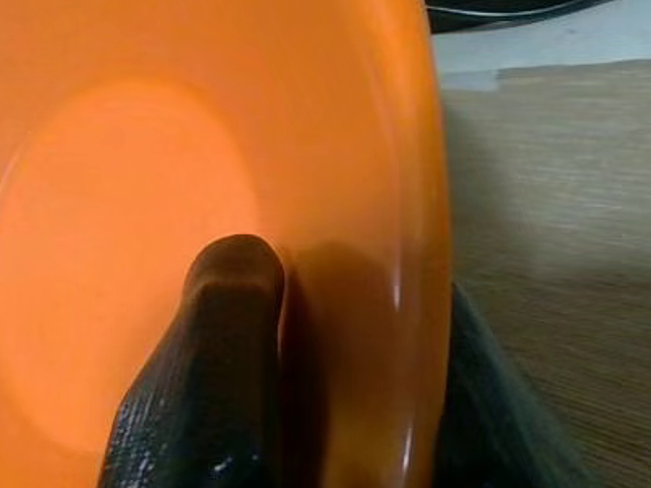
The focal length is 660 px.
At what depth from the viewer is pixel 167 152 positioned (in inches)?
5.10

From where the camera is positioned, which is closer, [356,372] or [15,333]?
[356,372]

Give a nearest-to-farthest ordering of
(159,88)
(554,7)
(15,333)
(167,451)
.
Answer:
(167,451)
(159,88)
(15,333)
(554,7)

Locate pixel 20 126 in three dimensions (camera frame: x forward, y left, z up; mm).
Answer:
(156, 77, 30)

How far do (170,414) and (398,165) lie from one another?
33 mm

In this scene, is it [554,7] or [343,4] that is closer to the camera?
[343,4]

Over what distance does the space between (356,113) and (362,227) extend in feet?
0.042

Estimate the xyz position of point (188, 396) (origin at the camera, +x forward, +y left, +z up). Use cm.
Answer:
(6.2, 1.3, -1.5)

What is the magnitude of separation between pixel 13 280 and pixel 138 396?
104 millimetres

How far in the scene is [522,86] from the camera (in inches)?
11.35

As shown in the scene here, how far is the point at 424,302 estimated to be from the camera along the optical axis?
0.065 metres

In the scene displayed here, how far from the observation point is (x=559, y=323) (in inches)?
7.10

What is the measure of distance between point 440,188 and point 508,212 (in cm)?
16.7

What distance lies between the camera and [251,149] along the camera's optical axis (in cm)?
11.2

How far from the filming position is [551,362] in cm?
17.2

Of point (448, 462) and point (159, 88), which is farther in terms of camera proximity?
point (159, 88)

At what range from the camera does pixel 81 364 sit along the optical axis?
0.141 meters

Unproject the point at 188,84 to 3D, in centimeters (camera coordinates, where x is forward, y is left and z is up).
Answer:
(12.4, 2.7, 3.1)

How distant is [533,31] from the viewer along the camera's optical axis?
331mm

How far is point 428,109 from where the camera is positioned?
65 millimetres

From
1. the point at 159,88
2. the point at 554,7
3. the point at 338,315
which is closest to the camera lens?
the point at 338,315

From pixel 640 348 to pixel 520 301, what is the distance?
0.110 feet
